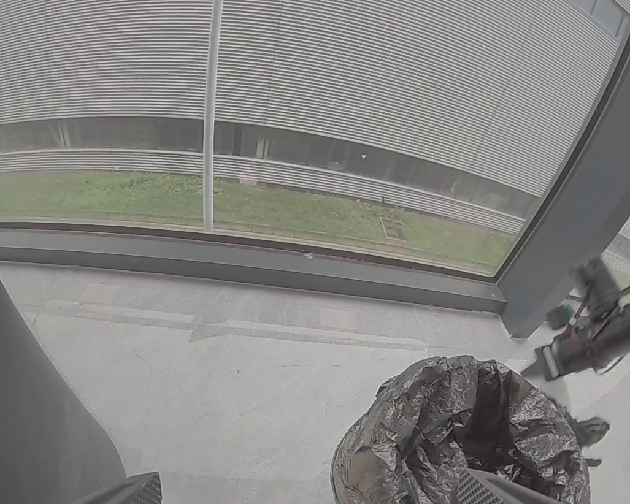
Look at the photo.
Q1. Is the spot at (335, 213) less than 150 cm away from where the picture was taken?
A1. Yes

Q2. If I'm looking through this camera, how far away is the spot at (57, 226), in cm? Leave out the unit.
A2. 60.9

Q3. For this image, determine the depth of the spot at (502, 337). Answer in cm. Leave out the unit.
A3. 69.4

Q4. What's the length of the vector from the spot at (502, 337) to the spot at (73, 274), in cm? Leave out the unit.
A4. 98.4

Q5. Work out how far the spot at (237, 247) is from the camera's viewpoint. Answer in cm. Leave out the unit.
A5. 67.0

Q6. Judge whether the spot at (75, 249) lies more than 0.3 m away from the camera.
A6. Yes

